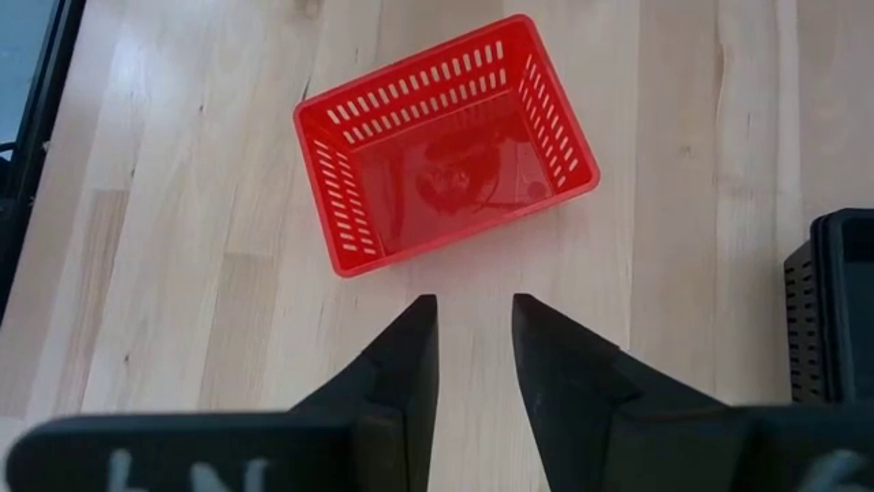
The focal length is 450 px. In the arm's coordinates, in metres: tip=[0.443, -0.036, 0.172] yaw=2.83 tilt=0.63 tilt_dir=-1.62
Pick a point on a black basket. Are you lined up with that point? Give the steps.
Black basket: at (833, 308)
Where the gripper would land if it went straight down: (504, 344)
Error right in the image ≈ 0.150 m
Error up in the image ≈ 0.013 m
Image right, in the arm's axes = (cos(yaw), sin(yaw)) = (cos(2.83), sin(2.83)) = (-0.952, 0.307)
Image up, in the arm's axes = (-sin(yaw), cos(yaw)) = (-0.307, -0.952)
Move = error right × image right + error up × image up = 0.150 × (-0.952, 0.307) + 0.013 × (-0.307, -0.952) = (-0.147, 0.034) m
Target = tip + move = (0.443, -0.036) + (-0.147, 0.034) = (0.296, -0.002) m
Distance to move = √((-0.147)² + 0.034²) = 0.151 m
Lined up (within 0.02 m)? 0.151 ≥ 0.02, so no
